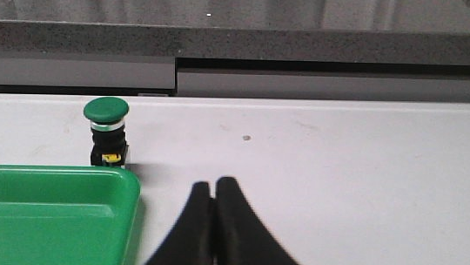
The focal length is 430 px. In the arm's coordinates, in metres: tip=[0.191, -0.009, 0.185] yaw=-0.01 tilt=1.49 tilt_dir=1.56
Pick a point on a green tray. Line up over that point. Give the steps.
Green tray: pixel (32, 237)
Spot straight below the gripper: below the picture
Offset right in the picture ~ -0.142 m
Offset up in the picture ~ 0.167 m
Picture right, in the arm's axes = (cos(yaw), sin(yaw)) = (cos(-0.01), sin(-0.01)) = (1.000, -0.010)
Picture up, in the arm's axes = (-sin(yaw), cos(yaw)) = (0.010, 1.000)
Move = offset right * picture right + offset up * picture up = -0.142 * (1.000, -0.010) + 0.167 * (0.010, 1.000) = (-0.140, 0.168) m
Goal = tip + move = (0.191, -0.009) + (-0.140, 0.168) = (0.051, 0.159) m
Distance to move = sqrt((-0.140)**2 + 0.168**2) = 0.219 m
Lined up before the move (within 0.02 m)? 0.219 >= 0.02, so no
